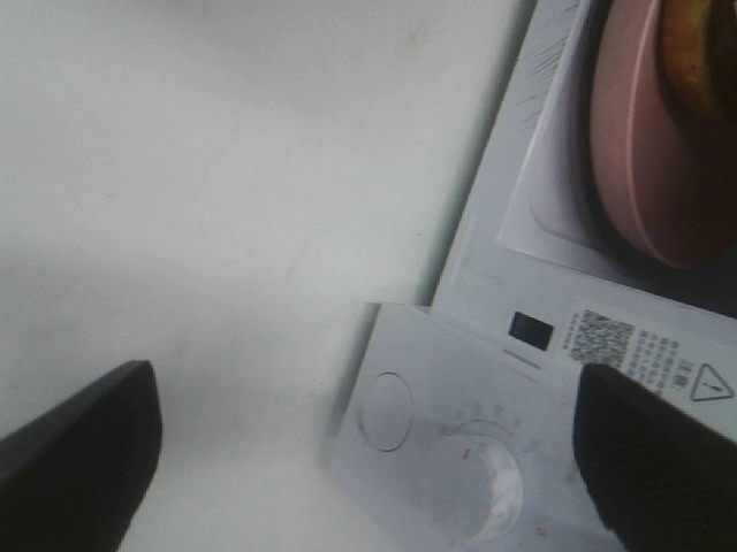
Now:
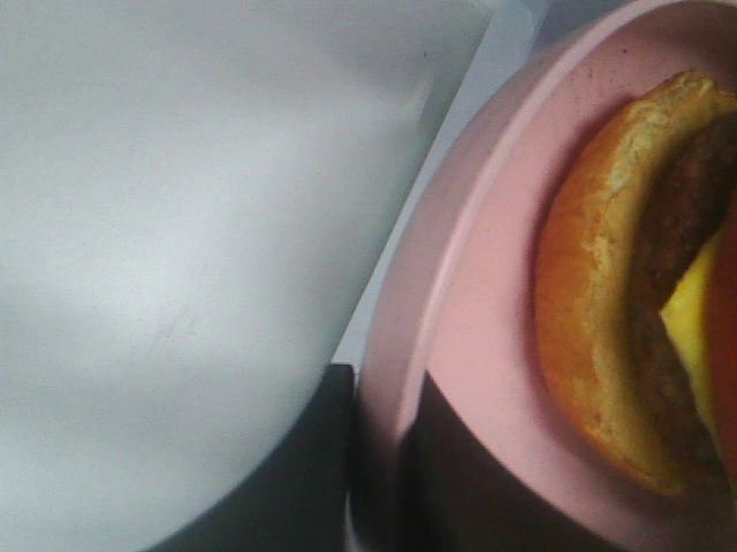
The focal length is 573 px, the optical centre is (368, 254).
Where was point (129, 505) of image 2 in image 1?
[396, 152]
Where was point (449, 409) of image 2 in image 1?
on the gripper
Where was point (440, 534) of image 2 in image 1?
on the gripper
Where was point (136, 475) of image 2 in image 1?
[398, 131]
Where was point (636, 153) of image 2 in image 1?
out of view
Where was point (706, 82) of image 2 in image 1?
out of view
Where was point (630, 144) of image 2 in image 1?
out of view
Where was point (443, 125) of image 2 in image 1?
out of view
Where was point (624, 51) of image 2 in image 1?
out of view
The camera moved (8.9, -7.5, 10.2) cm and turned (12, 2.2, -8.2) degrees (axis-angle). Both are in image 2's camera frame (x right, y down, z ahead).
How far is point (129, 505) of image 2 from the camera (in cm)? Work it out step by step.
Same point in image 1: (396, 152)
Lens distortion: small
Without the rotation = (396, 152) rotated by (-12, -2.2, 8.2) degrees = (379, 276)
Disparity in x = 379 - 129 = 250 px
Pixels from centre = 379 - 368 = 11 px
Depth = (focal length * move right - pixels from centre * move ahead) / disparity = (573 * 8.9 - 11 * 10.2) / 250 = (5099.7 - 112.2) / 250 = 4987.5 / 250 = 19.9 cm
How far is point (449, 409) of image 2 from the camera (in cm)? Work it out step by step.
Same point in image 1: it moves with the camera, so can't triangulate
Depth by eye ~ 9.7 cm
